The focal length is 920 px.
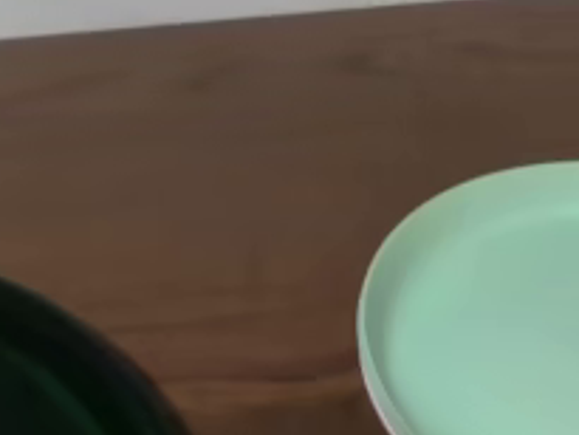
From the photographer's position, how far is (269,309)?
0.367 meters

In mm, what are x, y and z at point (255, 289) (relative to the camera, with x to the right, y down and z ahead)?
(-15, 29, 378)

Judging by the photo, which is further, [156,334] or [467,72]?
[467,72]

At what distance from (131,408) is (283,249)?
0.382ft

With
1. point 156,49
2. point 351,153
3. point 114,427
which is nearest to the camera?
point 114,427

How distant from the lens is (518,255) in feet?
1.240

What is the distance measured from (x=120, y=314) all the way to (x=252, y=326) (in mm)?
54

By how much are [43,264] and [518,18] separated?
34.9cm

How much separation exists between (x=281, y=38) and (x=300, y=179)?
0.168 m

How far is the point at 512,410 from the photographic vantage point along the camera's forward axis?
320mm

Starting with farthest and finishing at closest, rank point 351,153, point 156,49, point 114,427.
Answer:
point 156,49 → point 351,153 → point 114,427

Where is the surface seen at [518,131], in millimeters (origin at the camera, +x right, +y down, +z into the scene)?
(113, -44, 475)

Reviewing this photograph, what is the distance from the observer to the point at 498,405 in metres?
0.322

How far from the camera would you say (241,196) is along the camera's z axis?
0.434 meters

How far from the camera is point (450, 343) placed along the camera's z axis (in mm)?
343

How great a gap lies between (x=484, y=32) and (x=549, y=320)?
27.0 cm

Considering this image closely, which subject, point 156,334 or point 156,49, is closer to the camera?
point 156,334

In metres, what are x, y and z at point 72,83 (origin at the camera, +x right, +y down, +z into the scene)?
(-0.133, -0.082, 0.544)

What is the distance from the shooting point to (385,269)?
33.9 centimetres

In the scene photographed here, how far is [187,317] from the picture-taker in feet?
1.195

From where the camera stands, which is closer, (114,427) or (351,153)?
(114,427)

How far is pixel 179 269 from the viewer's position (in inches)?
15.37
